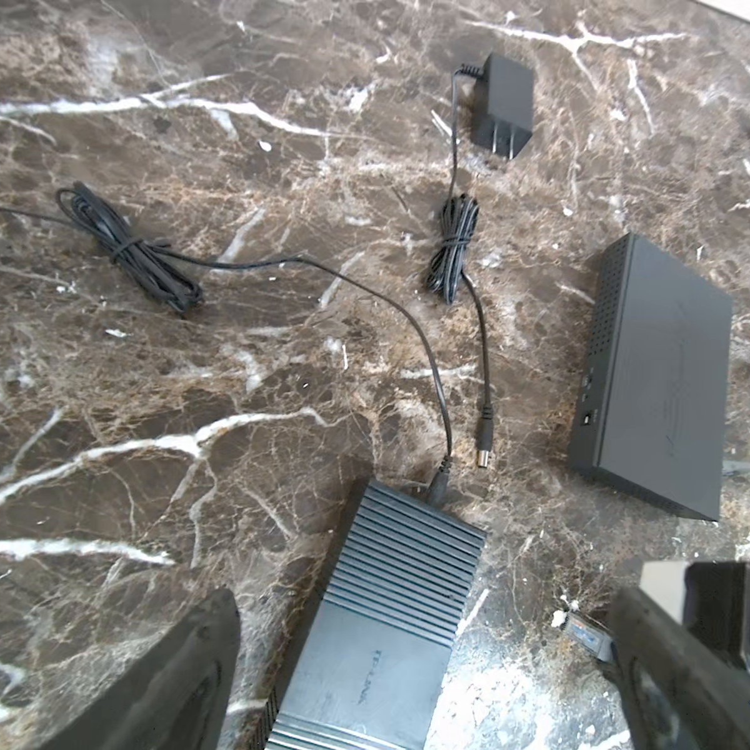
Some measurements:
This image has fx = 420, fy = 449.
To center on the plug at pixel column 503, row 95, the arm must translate right.
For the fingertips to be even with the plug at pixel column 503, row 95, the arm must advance 25.8 centimetres.
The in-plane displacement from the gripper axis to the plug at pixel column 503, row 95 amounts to 5.5 centimetres right and 11.7 centimetres up.
